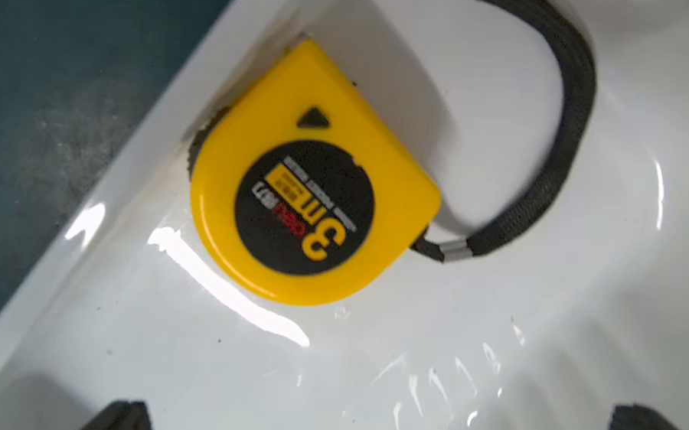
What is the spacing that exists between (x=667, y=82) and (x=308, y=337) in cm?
13.3

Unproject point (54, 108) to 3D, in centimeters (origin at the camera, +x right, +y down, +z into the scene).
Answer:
(-7.9, -2.8, 14.5)

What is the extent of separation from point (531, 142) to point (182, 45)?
0.106m

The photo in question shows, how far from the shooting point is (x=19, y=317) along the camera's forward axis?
3.82 inches

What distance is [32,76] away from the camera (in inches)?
5.58

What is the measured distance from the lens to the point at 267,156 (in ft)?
0.411

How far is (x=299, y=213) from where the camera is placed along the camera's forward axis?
13.2cm

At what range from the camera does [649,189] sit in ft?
0.537

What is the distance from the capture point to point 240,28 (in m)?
0.076

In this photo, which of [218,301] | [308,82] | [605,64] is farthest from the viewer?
[218,301]

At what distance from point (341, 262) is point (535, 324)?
8.7cm

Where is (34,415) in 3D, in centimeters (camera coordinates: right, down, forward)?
(-10.0, 5.9, 18.5)

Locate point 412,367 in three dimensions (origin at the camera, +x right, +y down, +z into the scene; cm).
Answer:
(2.5, 5.0, 19.1)

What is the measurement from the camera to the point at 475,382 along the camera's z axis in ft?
0.640

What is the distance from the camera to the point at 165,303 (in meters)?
0.173

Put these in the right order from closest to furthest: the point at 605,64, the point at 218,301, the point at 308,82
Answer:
the point at 308,82 < the point at 605,64 < the point at 218,301

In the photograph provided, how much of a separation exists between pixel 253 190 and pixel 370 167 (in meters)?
0.029

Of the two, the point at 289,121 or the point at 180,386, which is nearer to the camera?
the point at 289,121

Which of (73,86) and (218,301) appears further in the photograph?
(218,301)

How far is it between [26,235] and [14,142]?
0.027 meters

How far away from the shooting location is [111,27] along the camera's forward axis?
0.448 feet

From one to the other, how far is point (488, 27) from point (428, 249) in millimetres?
64

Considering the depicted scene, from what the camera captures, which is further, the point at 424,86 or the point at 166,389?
the point at 166,389
